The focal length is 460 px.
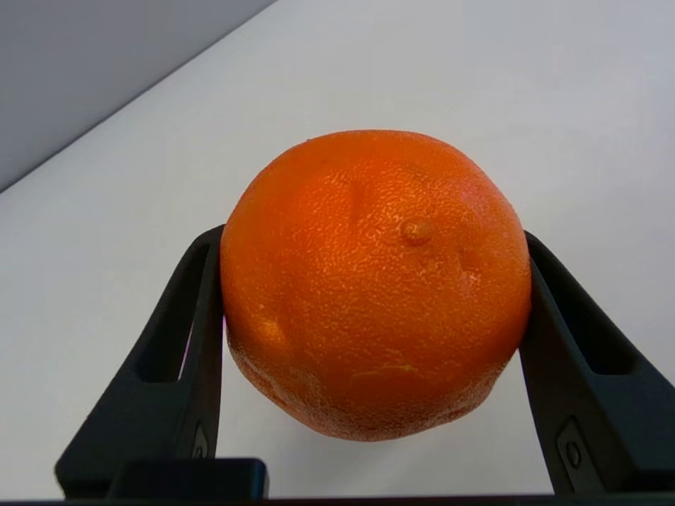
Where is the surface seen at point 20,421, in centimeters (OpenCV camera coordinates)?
(-14.7, 7.8, 20.6)

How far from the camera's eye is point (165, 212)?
0.776 ft

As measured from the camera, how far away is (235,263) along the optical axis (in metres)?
0.093

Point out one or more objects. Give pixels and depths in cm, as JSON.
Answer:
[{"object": "dimpled orange", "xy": [375, 280], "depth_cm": 8.0}]

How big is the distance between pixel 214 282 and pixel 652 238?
225 millimetres

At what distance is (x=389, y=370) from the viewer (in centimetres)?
8.0

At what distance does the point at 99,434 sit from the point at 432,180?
7.2cm

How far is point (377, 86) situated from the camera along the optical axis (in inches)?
10.13

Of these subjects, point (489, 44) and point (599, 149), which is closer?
point (599, 149)

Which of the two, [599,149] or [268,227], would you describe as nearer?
[268,227]

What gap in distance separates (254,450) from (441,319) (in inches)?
6.02

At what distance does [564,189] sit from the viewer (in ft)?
0.773

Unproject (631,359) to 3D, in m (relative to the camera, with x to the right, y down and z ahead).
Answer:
(0.053, 0.019, 0.080)

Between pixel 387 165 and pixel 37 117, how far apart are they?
21.7 centimetres

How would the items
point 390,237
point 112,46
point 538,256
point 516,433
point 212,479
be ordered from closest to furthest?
1. point 212,479
2. point 390,237
3. point 538,256
4. point 516,433
5. point 112,46

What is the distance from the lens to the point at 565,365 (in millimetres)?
83

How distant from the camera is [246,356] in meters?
0.095

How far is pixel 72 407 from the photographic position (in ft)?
0.680
